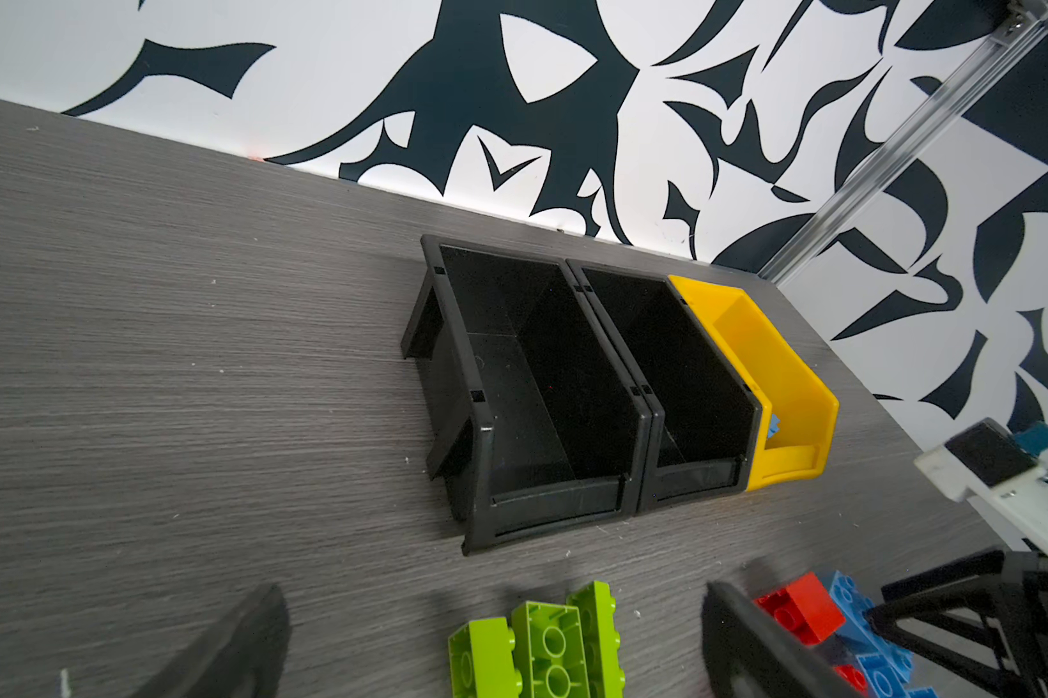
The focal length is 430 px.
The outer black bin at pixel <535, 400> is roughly 5.2 inches across.
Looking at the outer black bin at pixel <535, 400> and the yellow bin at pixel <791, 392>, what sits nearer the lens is the outer black bin.
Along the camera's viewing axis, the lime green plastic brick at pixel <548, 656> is 8.2 inches out.
